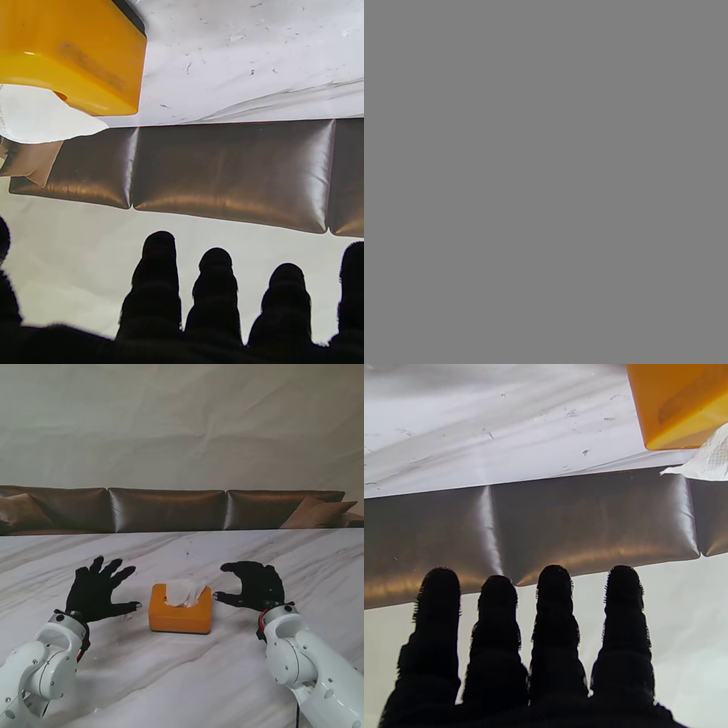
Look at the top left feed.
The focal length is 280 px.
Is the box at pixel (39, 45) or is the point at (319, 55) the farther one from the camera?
point at (319, 55)
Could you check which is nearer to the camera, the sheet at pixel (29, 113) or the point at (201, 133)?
sheet at pixel (29, 113)
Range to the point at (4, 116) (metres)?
0.219
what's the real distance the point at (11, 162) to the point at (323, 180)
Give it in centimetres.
78.0
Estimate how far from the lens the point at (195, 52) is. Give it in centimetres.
27.2
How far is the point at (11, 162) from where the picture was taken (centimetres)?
79.1
